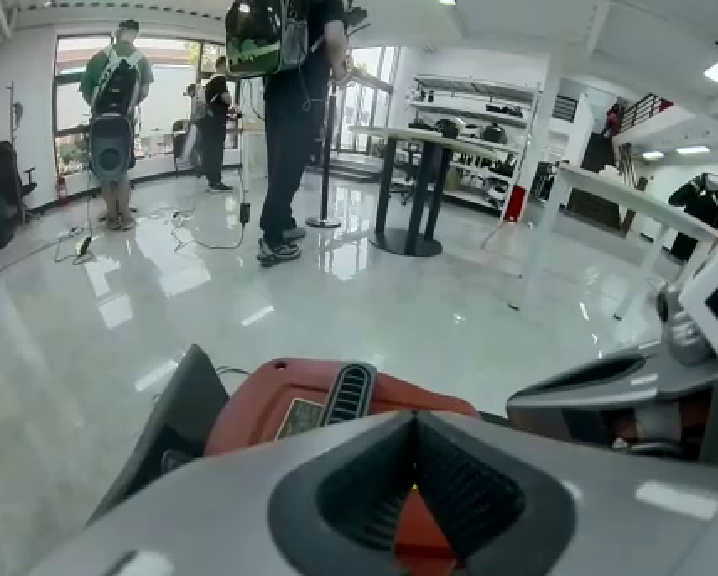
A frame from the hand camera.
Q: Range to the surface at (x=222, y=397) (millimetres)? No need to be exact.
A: Approximately 321 millimeters
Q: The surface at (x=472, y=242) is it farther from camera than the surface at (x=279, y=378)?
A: Yes
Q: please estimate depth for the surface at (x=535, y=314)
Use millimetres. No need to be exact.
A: Approximately 1096 millimeters
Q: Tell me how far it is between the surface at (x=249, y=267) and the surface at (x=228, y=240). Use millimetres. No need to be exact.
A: Approximately 434 millimeters
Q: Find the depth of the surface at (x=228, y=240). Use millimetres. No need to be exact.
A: Approximately 1606 millimeters
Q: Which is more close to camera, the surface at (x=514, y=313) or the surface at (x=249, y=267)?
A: The surface at (x=514, y=313)
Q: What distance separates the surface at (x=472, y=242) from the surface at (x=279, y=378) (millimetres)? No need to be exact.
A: Approximately 2063 millimeters
